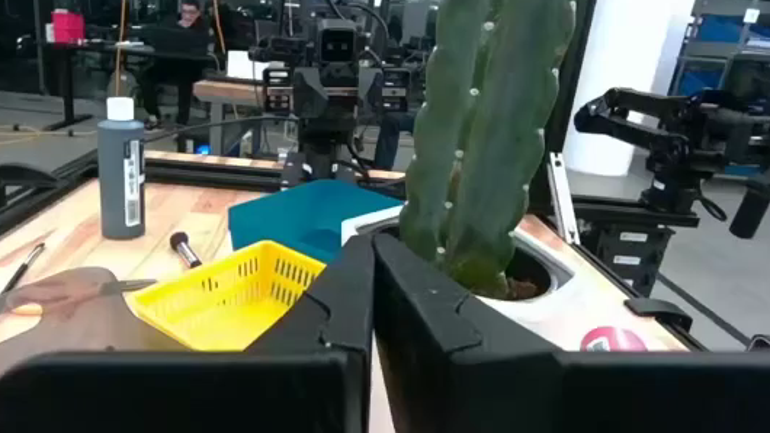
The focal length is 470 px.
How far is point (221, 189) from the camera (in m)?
0.761
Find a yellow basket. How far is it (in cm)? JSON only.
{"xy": [215, 308], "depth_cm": 41.1}
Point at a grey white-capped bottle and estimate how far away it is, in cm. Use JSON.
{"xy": [121, 148], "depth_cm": 53.3}
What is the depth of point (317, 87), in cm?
55.5
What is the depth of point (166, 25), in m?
4.268
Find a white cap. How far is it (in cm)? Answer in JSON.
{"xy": [121, 108], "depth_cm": 53.3}
